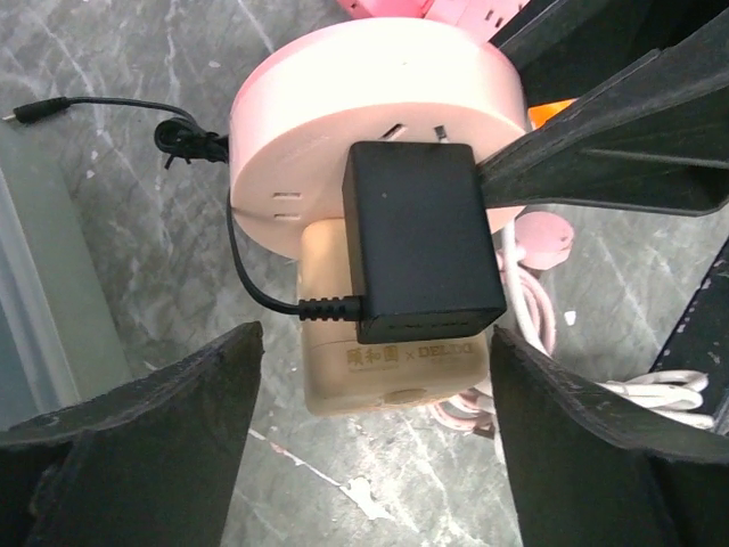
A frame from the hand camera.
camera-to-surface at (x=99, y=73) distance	28 cm
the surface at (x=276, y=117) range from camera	13 cm
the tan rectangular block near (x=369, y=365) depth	14 cm
